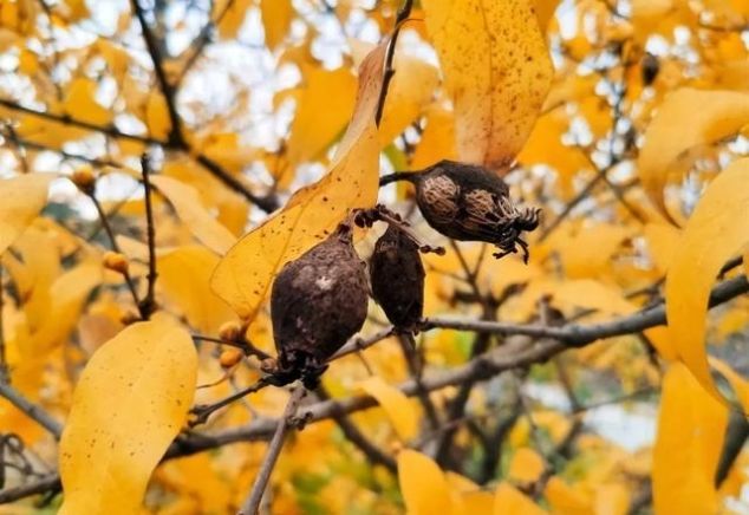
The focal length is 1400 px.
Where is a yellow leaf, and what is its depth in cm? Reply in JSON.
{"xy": [310, 206], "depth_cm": 31.5}
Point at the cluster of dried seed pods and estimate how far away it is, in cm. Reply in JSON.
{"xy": [393, 267], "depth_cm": 32.4}
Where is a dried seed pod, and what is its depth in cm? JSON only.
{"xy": [318, 305], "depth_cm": 30.3}
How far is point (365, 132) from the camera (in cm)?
30.0
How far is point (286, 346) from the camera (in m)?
0.307
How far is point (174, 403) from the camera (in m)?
0.339
